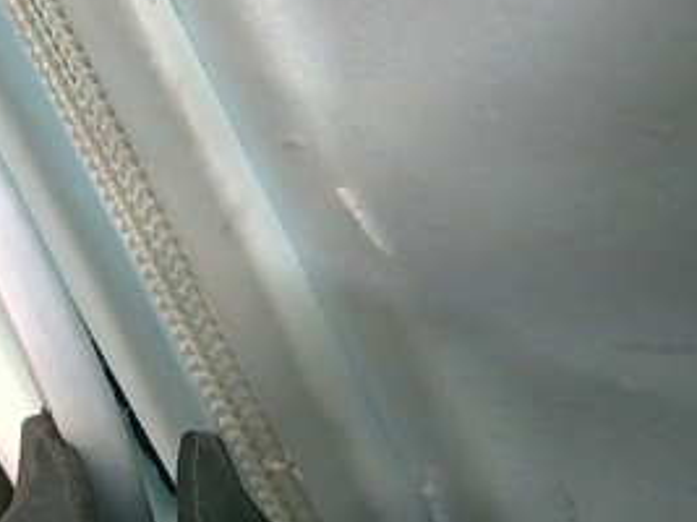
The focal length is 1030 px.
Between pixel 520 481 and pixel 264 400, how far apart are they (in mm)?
34

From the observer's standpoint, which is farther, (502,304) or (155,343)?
(155,343)

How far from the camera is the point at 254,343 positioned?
0.390 ft

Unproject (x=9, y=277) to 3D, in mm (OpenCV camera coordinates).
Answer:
(-45, 2, 131)

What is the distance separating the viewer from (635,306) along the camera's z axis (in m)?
0.088

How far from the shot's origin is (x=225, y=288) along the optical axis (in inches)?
4.72

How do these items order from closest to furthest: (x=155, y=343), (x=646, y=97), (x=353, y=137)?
(x=646, y=97) → (x=353, y=137) → (x=155, y=343)

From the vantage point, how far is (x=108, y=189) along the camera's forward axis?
0.128 m

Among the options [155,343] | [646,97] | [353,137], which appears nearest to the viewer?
[646,97]

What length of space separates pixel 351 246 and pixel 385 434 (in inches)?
0.79

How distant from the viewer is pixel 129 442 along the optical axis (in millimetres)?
130

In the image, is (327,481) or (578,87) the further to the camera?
(327,481)

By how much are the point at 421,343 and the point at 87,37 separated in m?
0.057

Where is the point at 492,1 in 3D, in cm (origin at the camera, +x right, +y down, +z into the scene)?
(1.2, -2.2, 9.0)

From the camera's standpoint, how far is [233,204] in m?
0.117

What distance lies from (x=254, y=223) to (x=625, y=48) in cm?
4.8

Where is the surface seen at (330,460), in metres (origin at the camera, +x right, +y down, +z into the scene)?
(-0.002, 0.022, 0.114)

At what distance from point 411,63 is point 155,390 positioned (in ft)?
0.200

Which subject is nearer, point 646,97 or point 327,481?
point 646,97

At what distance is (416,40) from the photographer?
9.6 cm

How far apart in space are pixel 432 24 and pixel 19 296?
6.7 centimetres

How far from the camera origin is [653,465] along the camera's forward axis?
89mm

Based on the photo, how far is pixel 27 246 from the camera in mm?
132
